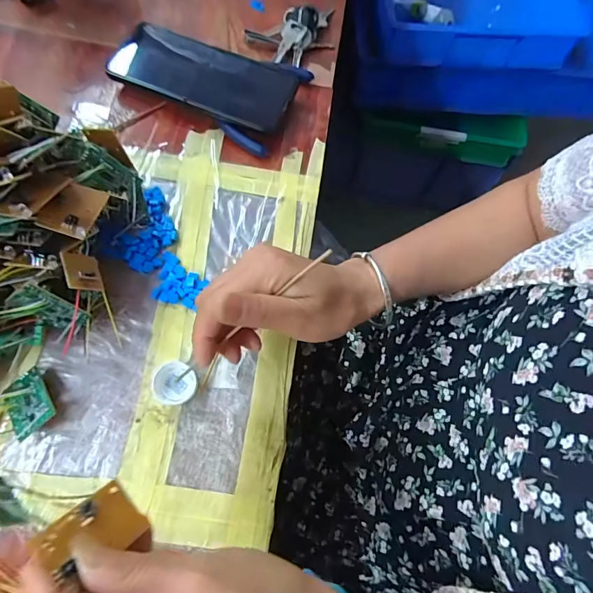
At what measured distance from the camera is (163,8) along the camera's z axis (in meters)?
0.45

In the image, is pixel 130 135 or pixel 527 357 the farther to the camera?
pixel 130 135

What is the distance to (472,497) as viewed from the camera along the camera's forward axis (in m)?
0.28

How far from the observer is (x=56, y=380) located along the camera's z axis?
294mm

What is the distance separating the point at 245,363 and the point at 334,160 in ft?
2.96

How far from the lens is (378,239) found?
1278 mm

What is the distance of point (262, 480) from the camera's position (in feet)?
0.92

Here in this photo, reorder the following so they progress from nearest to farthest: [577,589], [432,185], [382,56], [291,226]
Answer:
[577,589] → [291,226] → [382,56] → [432,185]

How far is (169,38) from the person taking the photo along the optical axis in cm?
40.5

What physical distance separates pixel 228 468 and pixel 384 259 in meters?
0.19

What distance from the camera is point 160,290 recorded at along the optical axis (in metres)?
0.32

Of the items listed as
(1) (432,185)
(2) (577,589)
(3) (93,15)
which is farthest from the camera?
(1) (432,185)

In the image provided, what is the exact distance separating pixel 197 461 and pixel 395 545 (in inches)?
7.07

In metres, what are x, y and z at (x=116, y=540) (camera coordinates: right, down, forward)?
(-0.086, 0.116, 0.188)

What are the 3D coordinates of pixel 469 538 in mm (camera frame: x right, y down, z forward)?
(120, 169, 275)

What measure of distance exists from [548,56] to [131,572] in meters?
0.99

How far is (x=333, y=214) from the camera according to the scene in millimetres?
1292

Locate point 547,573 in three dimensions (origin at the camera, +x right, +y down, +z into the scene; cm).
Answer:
(11.7, 12.9, 18.4)

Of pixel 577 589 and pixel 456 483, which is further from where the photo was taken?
pixel 456 483

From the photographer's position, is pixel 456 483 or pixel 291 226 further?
pixel 291 226

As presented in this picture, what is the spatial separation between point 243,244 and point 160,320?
9.5cm

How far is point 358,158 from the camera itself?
1.08 metres

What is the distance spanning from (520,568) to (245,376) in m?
0.20
